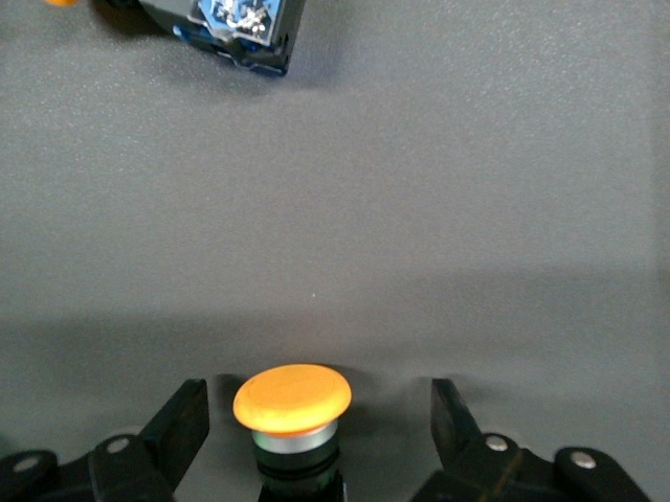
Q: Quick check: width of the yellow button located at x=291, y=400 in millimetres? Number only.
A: 39
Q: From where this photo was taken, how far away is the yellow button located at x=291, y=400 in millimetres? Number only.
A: 133
